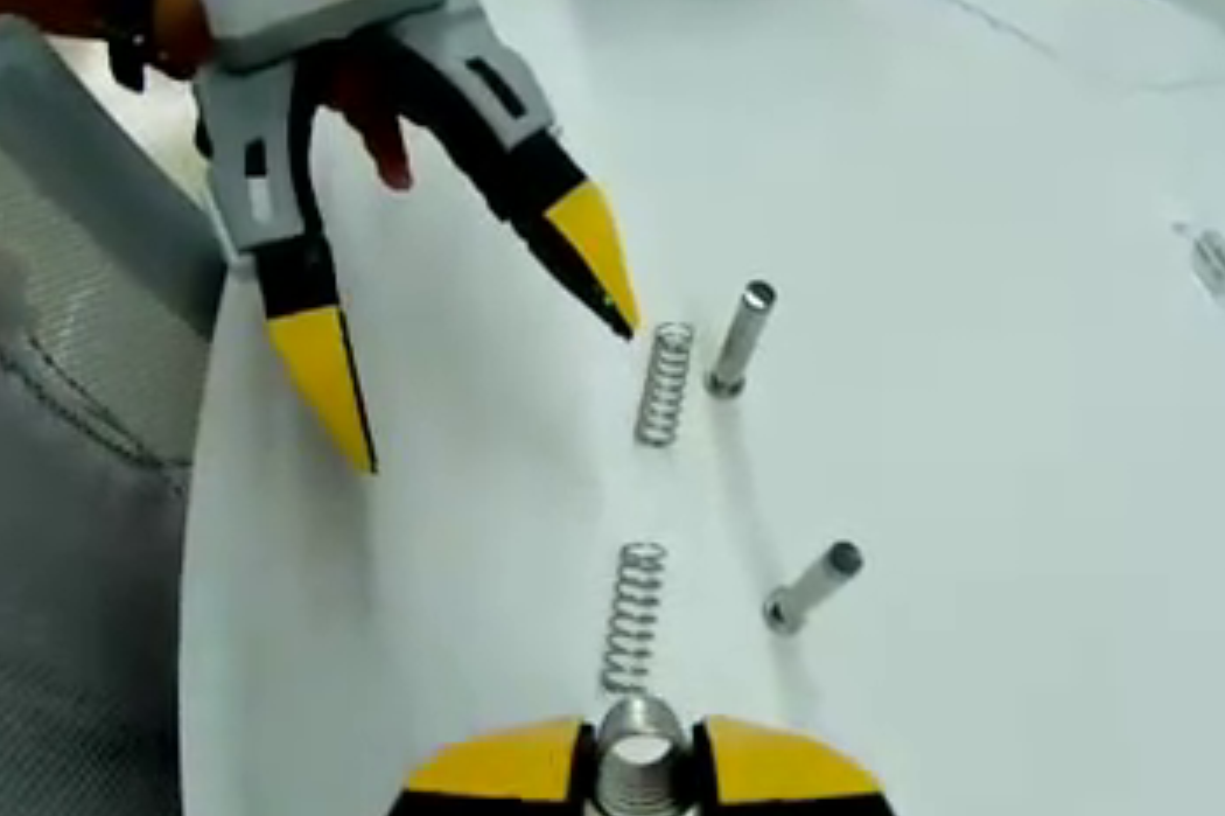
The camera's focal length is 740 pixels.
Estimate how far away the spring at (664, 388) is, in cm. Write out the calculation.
True size ≈ 5.2 cm
Endpoints: (654, 446), (677, 322)
Apparent size = √((677 − 654)² + (446 − 322)²) = 126 px
Distance from the camera = focal length × true size ÷ apparent size = 740 × 5.2 ÷ 126 = 30.5 cm
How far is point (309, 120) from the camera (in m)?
0.207
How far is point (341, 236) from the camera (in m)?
0.318
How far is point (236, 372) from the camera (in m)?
0.272
